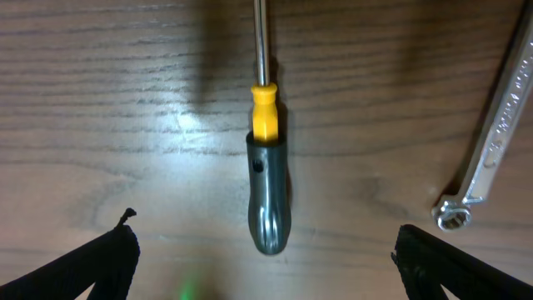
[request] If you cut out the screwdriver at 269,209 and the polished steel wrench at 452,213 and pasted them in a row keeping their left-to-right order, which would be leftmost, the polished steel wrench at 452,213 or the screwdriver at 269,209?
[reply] the screwdriver
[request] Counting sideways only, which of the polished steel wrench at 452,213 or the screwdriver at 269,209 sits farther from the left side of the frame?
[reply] the polished steel wrench
